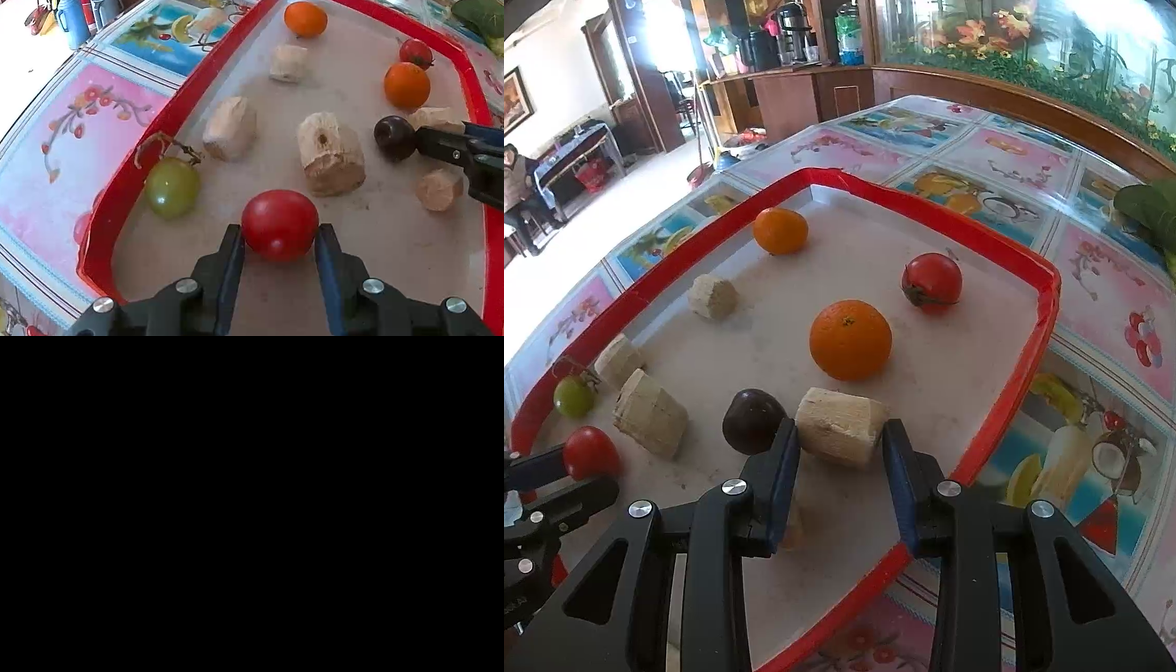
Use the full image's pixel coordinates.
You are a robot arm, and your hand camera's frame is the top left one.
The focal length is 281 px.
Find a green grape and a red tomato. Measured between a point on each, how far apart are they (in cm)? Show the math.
Green grape: pixel (171, 187), depth ≈ 11.5 cm
Red tomato: pixel (280, 225), depth ≈ 10.7 cm
Gap across the image ≈ 4.9 cm
Depth gap = 11.5 − 10.7 = 0.8 cm
Distance = √(gap across the image² + depth gap²) = √(4.9² + 0.8²) = 5.0 cm
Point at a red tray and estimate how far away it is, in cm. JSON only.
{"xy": [498, 256], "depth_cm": 12.0}
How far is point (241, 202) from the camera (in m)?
0.137
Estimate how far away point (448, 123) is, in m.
0.159
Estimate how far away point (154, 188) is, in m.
0.113
